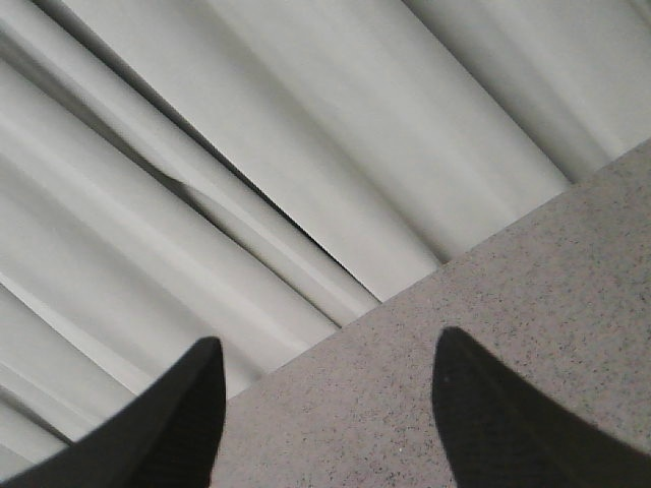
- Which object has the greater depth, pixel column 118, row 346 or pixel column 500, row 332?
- Pixel column 118, row 346
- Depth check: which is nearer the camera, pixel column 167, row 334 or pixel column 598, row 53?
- Pixel column 598, row 53
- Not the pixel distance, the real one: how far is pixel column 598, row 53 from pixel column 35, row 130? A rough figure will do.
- Roughly 61 cm
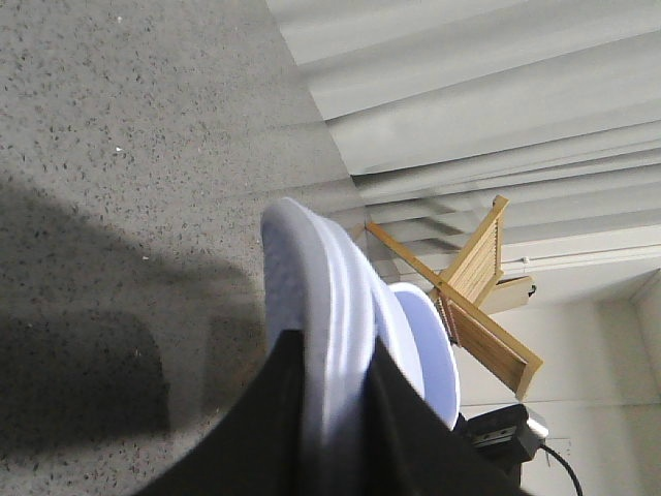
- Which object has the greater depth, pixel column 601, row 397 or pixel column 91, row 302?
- Pixel column 601, row 397
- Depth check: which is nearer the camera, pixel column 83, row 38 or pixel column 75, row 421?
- Pixel column 75, row 421
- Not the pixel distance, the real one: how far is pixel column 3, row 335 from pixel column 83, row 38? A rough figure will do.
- Roughly 15 cm
